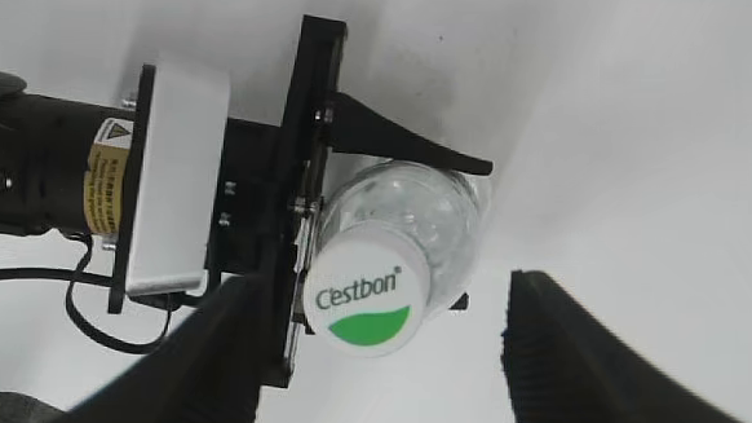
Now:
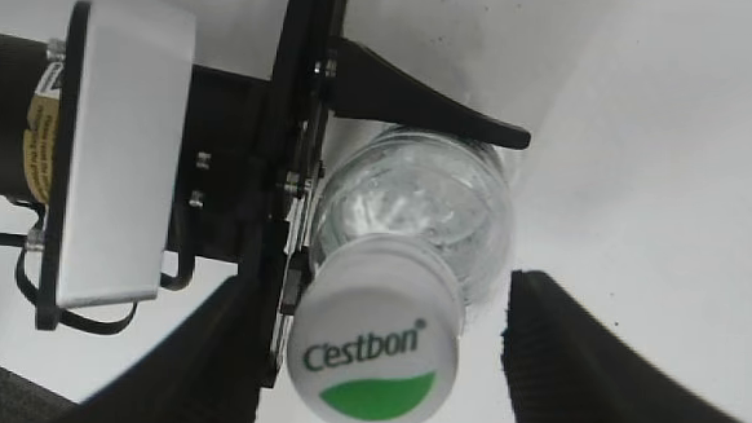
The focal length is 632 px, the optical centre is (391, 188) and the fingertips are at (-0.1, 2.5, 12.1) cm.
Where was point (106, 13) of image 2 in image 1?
[170, 68]
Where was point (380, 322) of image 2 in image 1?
[369, 270]
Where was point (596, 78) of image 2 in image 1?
[550, 121]
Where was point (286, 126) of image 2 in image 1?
[293, 162]
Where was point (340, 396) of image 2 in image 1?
[342, 328]
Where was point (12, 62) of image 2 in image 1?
[74, 119]
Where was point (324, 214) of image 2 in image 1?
[328, 222]
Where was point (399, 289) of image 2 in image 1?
[385, 245]
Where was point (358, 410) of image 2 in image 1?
[355, 338]
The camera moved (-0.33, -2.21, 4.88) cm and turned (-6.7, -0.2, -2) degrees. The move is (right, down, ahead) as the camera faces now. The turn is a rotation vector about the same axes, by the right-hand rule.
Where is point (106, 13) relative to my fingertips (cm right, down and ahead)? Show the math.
Same point in image 1: (170, 68)
Lens distortion: small
Without the rotation = (170, 68) rotated by (6.7, 0.2, 2) degrees = (172, -18)
Parallax in x = 172 − 106 = 66 px
Pixels from centre = 172 − 391 = -219 px
Depth = (focal length × move right − pixels from centre × move ahead) / parallax = (632 × (-0.33) − (-219) × 4.88) / 66 = (-208.56 − (-1068.72)) / 66 = 860.16 / 66 = 13.0 cm
Right of the camera = (x − centre x) × depth / focal length = (106 − 391) × 13.0 / 632 = -5.9 cm
Down from the camera = (y − centre y) × depth / focal length = (13 − 188) × 13.0 / 632 = -3.6 cm
Offset = (right, down, depth) − fingertips = (-5.9, -3.6, 13.0) − (-0.1, 2.5, 12.1) = (-5.8, -6.1, 0.9) cm
Between the fingers? no
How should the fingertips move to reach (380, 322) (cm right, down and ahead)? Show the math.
Same point in image 1: (369, 270)
Lens distortion: small
Without the rotation = (369, 270) rotated by (6.7, 0.2, 2) degrees = (370, 195)
Parallax in y = 195 − 322 = -127 px
Pixels from centre = 195 − 188 = 7 px
Depth = (focal length × move down − pixels from centre × move ahead) / parallax = (632 × (-2.21) − 7 × 4.88) / (-127) = (-1396.72 − 34.16) / (-127) = -1430.88 / (-127) = 11.3 cm
Right of the camera = (x − centre x) × depth / focal length = (380 − 391) × 11.3 / 632 = -0.2 cm
Down from the camera = (y − centre y) × depth / focal length = (322 − 188) × 11.3 / 632 = 2.4 cm
Offset = (right, down, depth) − fingertips = (-0.2, 2.4, 11.3) − (-0.1, 2.5, 12.1) = (-0.1, -0.1, -0.8) cm
Between the fingers? yes
